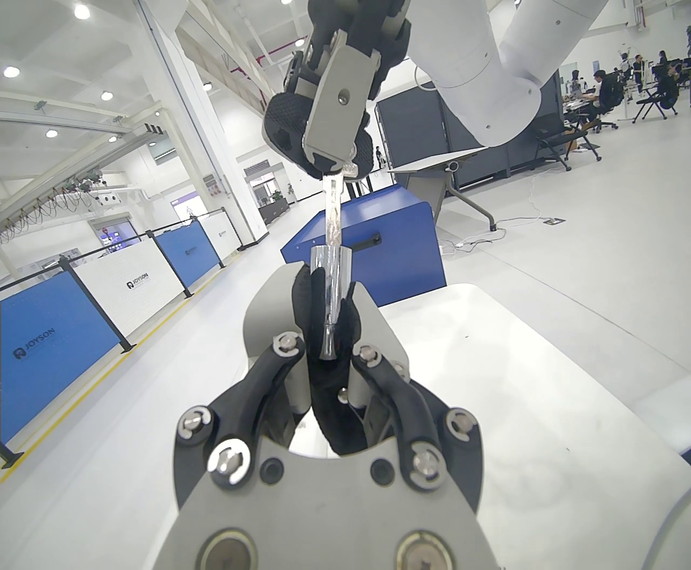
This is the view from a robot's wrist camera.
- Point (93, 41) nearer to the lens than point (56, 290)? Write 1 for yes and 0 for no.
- 0
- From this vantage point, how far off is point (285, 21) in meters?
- Approx. 4.99 metres
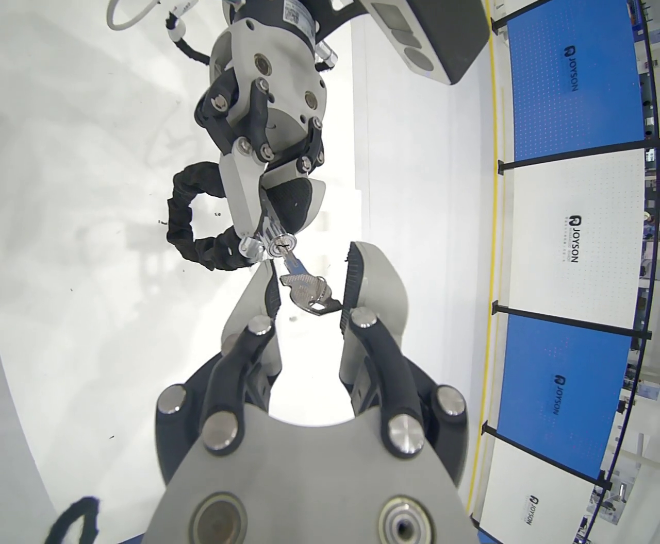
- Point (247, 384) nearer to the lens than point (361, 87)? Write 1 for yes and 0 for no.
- 1
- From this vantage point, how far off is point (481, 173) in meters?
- Approx. 2.24 metres
